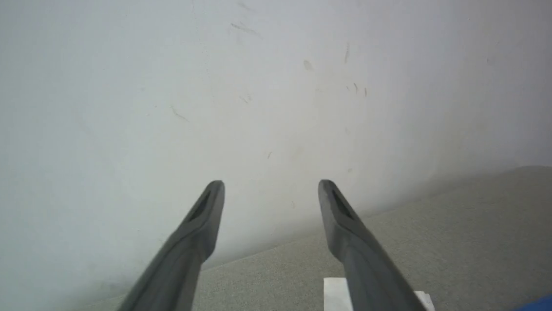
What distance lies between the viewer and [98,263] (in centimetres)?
45.9

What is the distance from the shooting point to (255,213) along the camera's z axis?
491mm

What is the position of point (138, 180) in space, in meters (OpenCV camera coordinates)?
(-0.231, 0.042, 0.407)

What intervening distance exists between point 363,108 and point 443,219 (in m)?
0.228

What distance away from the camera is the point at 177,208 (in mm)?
450

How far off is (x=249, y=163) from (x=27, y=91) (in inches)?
12.73

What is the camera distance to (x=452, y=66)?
41.2 centimetres

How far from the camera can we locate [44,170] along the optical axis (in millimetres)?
366

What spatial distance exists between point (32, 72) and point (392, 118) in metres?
0.552

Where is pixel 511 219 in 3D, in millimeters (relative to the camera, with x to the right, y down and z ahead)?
(375, 102, 366)

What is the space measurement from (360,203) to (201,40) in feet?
1.445

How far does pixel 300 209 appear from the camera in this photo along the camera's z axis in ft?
1.669

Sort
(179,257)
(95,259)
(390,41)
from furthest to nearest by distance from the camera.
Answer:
(95,259) > (390,41) > (179,257)

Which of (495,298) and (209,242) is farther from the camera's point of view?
(495,298)

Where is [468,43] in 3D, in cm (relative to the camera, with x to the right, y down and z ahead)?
(33.1, -19.3, 39.7)

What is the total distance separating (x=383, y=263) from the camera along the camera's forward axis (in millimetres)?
64

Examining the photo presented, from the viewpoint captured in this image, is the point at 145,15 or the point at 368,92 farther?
the point at 368,92

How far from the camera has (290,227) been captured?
525 millimetres

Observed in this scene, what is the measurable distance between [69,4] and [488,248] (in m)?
0.632

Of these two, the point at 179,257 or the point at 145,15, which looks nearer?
the point at 179,257

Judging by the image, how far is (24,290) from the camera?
429mm

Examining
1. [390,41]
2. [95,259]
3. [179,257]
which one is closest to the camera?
[179,257]

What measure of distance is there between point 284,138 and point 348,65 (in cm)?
15.7
